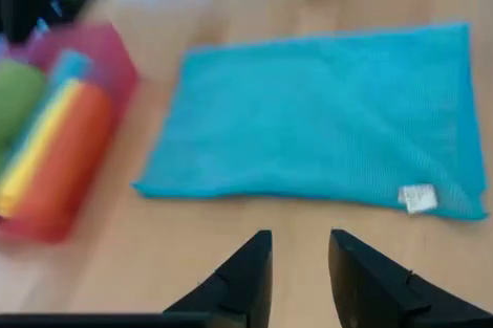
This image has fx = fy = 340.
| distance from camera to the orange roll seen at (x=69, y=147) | 33.1 cm |
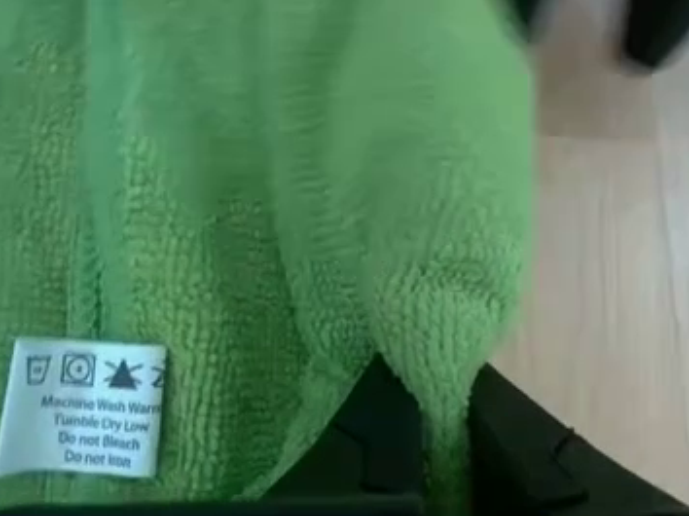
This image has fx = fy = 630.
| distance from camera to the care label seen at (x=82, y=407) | 10.5 cm |
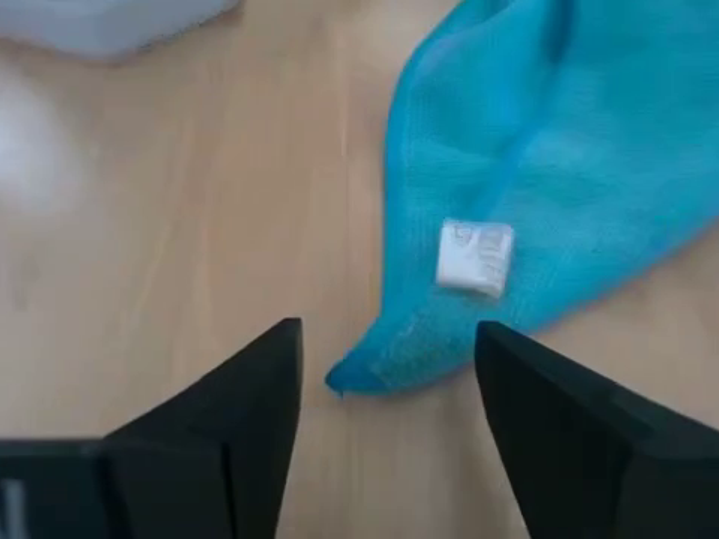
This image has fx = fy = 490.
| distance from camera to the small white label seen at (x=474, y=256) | 11.6 cm |
